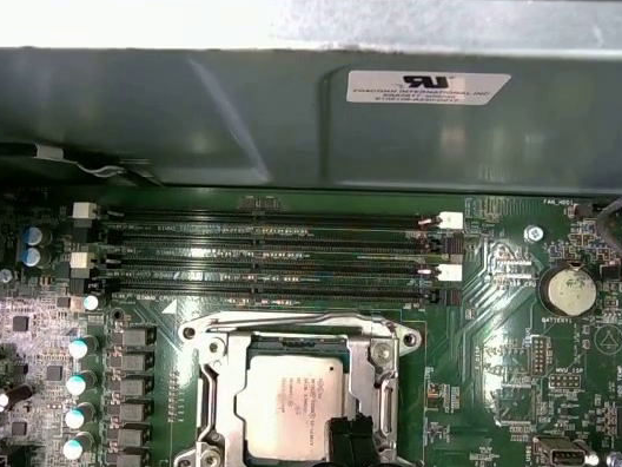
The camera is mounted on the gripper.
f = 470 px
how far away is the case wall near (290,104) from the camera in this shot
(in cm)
10.6cm
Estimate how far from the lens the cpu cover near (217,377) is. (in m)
0.193m
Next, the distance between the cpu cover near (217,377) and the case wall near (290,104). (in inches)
5.1in
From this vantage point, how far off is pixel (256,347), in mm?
195mm
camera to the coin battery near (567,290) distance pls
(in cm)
19.1cm
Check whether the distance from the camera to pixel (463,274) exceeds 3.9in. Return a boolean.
true
